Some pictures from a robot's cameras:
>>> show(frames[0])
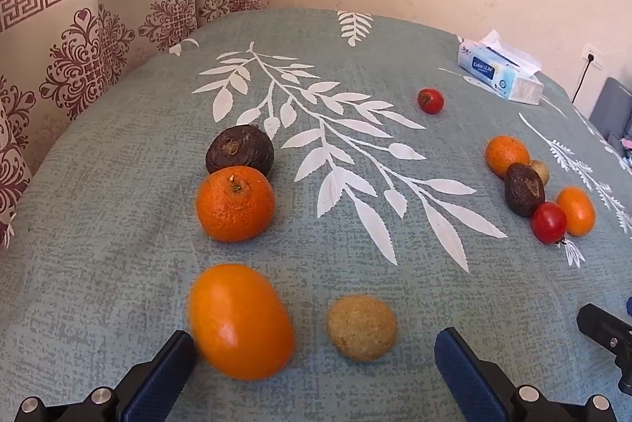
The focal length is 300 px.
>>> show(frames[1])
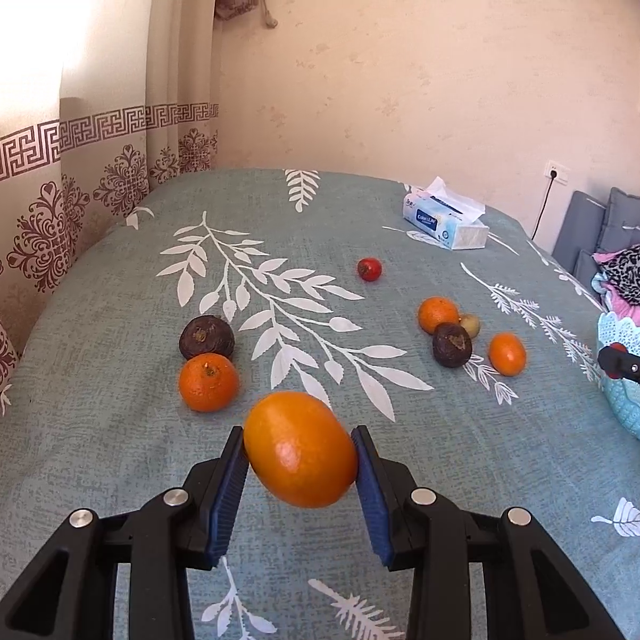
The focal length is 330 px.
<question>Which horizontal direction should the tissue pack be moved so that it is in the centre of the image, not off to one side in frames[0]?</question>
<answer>left</answer>
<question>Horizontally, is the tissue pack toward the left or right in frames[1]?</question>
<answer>right</answer>
